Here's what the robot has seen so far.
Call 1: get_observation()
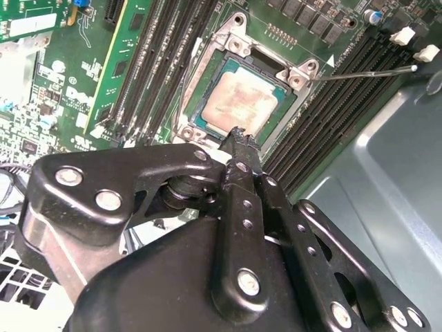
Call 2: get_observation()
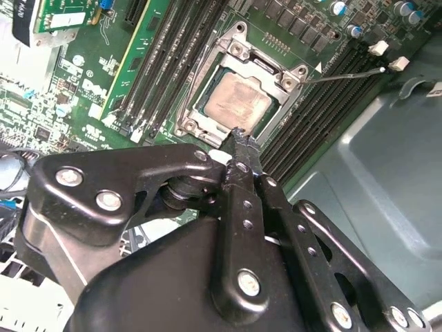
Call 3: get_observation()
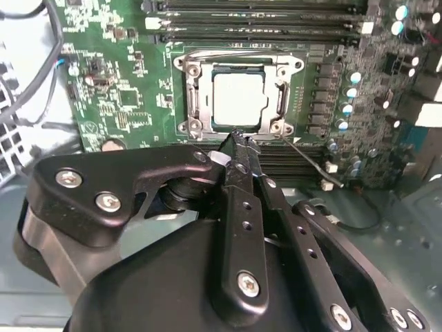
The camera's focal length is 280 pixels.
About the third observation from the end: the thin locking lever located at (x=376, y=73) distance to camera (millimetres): 131
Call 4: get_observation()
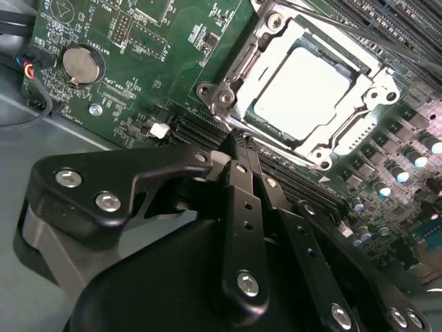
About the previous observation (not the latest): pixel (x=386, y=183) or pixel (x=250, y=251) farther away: pixel (x=386, y=183)
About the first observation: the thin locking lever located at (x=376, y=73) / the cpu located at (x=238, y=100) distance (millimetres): 84
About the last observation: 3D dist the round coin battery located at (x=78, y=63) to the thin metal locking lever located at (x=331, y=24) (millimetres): 137
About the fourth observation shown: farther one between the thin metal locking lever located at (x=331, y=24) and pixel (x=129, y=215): thin metal locking lever located at (x=331, y=24)
